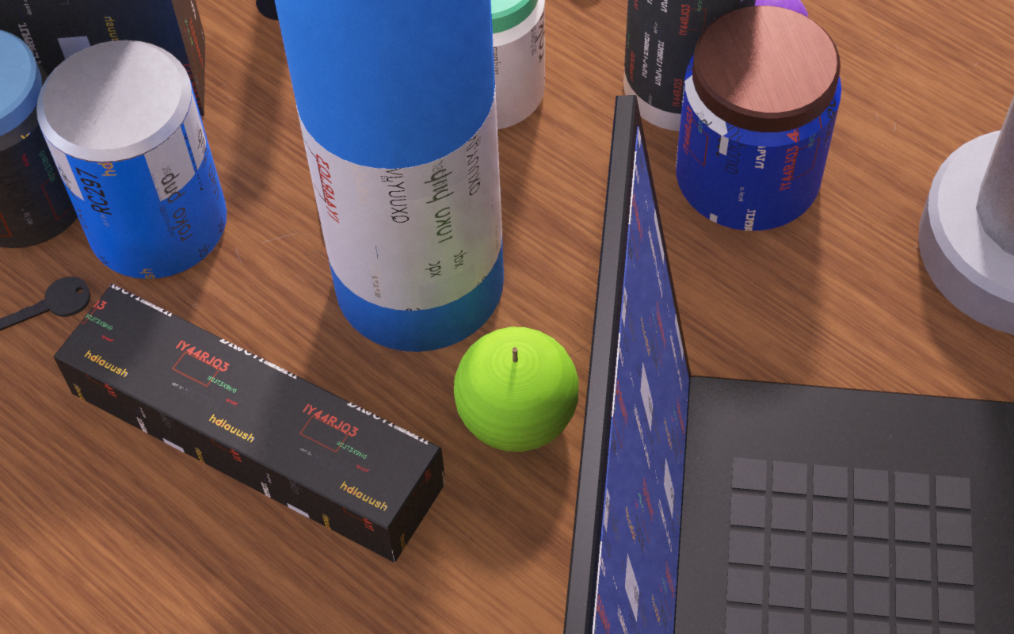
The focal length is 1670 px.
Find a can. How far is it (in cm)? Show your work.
Pixel: (134, 158)
Edge pixels: (92, 46), (182, 272)
Apparent span = √((182 - 92)² + (272 - 46)²) = 243 px
Actual span ≈ 12.5 cm
Distance = focal length × actual span / apparent span = 1670 × 12.5 / 243 = 85.9 cm
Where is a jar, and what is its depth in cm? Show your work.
Pixel: (757, 117)
Edge pixels: (682, 107), (833, 128)
Apparent span = √((833 - 682)² + (128 - 107)²) = 152 px
Actual span ≈ 7.4 cm
Distance = focal length × actual span / apparent span = 1670 × 7.4 / 152 = 81.3 cm
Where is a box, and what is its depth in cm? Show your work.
Pixel: (253, 421)
Edge pixels: (77, 326), (427, 510)
Apparent span = √((427 - 77)² + (510 - 326)²) = 395 px
Actual span ≈ 19.4 cm
Distance = focal length × actual span / apparent span = 1670 × 19.4 / 395 = 82.0 cm
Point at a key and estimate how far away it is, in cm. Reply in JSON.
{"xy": [54, 302], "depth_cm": 86.4}
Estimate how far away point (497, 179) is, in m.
0.783
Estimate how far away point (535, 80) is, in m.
0.898
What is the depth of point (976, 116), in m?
0.916
